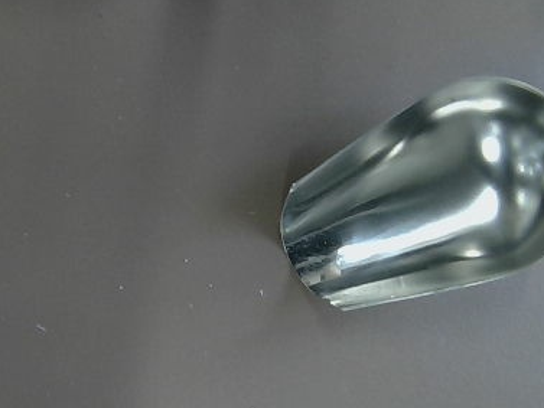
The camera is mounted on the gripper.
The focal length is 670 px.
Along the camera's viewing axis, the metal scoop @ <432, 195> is 13.6 inches out.
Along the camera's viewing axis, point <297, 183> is 14.1 inches out.
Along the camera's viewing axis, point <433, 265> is 13.8 inches out.
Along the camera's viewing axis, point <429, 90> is 14.9 inches out.
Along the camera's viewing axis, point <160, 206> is 14.1 inches out.
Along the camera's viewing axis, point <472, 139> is 13.6 inches out.
